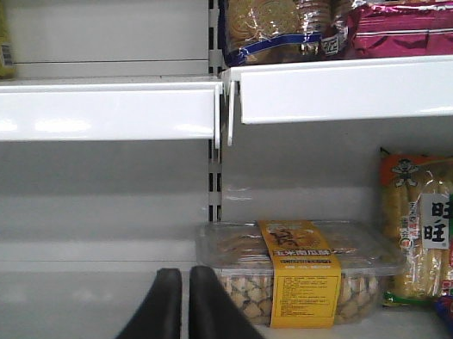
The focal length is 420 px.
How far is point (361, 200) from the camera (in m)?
0.607
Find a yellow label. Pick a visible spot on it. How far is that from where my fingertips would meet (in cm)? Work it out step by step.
Where the fingertips would meet: pixel (181, 298), depth ≈ 12.0 cm
Yellow label: pixel (294, 271), depth ≈ 46.8 cm
Ahead = object depth − fingertip depth = 46.8 − 12.0 = 34.8 cm
Right of the fingertips ≈ 12.5 cm
Down from the fingertips ≈ 5.7 cm
Total distance = √(ahead² + right² + down²) = √(34.8² + 12.5² + 5.7²) = 37.4 cm
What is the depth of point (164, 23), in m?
0.563
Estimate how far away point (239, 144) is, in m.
0.596
